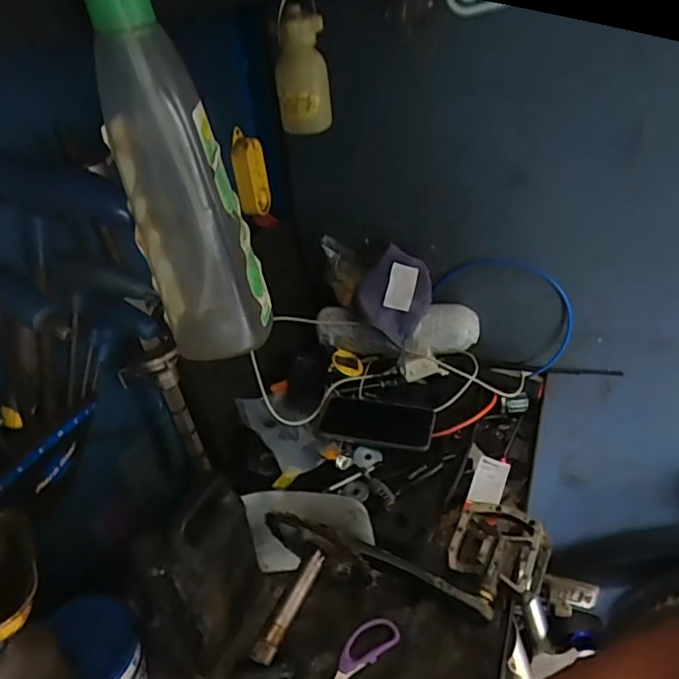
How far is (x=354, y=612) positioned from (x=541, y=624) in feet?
1.887

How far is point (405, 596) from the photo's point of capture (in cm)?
62.4

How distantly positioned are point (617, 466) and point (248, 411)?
2.061ft

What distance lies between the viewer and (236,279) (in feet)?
1.022

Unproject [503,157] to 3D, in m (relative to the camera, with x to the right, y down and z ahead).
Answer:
(0.184, -0.204, 0.630)

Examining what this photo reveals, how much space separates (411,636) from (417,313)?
17.48 inches

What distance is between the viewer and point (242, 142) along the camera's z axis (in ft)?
2.544

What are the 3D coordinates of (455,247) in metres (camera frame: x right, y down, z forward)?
(0.177, -0.141, 0.861)

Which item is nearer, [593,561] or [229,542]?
[229,542]

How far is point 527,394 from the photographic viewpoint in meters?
0.845

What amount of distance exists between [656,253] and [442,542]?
1.603 feet

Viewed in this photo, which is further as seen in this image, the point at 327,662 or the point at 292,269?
the point at 292,269

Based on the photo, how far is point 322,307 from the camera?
877mm

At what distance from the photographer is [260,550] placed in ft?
2.206

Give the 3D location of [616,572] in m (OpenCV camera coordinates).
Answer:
(0.545, 0.460, 1.108)

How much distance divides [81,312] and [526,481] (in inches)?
23.56

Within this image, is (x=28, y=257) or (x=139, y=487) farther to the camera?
(x=139, y=487)

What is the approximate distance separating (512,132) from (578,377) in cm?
45.8

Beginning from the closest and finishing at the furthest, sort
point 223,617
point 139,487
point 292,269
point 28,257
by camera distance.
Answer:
1. point 28,257
2. point 223,617
3. point 139,487
4. point 292,269

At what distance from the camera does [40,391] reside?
0.451 m

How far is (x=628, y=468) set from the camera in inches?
37.16

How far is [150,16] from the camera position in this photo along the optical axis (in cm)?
24.8

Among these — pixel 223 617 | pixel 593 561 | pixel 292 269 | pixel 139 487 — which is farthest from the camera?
pixel 593 561
